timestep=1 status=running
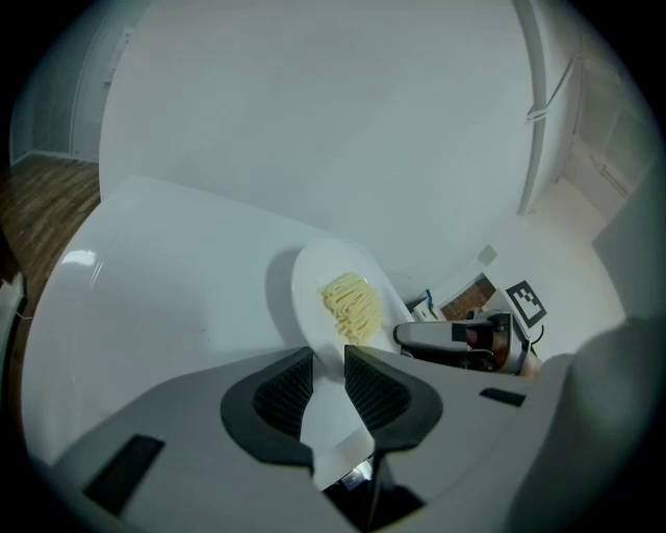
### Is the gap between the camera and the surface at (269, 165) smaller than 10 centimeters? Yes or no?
no

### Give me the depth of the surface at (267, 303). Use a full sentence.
The surface at (267, 303) lies at roughly 13.7 centimeters from the camera.

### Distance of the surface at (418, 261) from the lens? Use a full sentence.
The surface at (418, 261) has a depth from the camera of 87.4 centimeters.

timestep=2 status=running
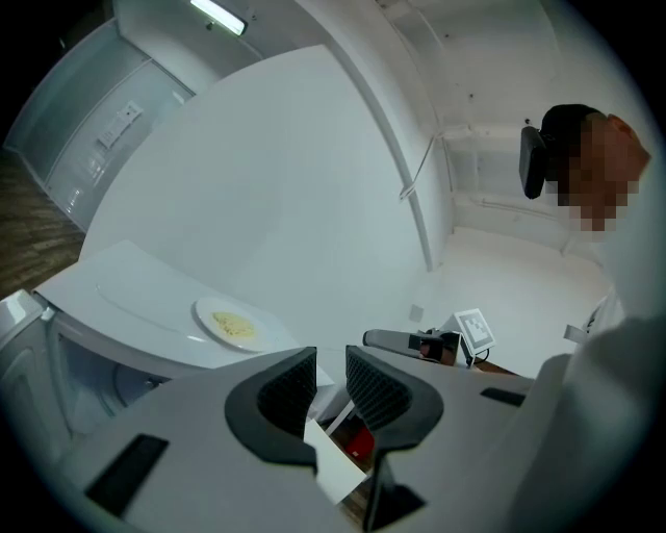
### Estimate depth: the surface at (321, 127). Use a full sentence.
In this image, the depth of the surface at (321, 127) is roughly 52.0 centimeters.

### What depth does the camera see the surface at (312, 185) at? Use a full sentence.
Relative to the camera, the surface at (312, 185) sits at a depth of 58.1 centimeters.

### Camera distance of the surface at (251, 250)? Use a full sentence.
The surface at (251, 250) lies at roughly 50.2 centimeters from the camera.

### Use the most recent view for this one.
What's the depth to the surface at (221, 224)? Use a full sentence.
The range from the camera to the surface at (221, 224) is 41.9 centimeters.

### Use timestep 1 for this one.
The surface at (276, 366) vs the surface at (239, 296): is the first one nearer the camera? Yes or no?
yes

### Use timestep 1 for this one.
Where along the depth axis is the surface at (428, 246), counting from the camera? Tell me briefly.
The surface at (428, 246) sits 76.9 centimeters from the camera.

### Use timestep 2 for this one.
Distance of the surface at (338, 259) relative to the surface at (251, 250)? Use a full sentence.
The vector from the surface at (251, 250) to the surface at (338, 259) has a length of 41.4 centimeters.

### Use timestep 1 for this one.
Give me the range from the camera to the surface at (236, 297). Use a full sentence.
The z-distance from the camera to the surface at (236, 297) is 12.0 centimeters.

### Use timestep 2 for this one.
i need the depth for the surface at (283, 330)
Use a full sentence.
The photo places the surface at (283, 330) at a depth of 42.8 centimeters.

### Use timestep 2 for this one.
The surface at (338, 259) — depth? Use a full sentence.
The distance between the lens and the surface at (338, 259) is 77.7 centimeters.

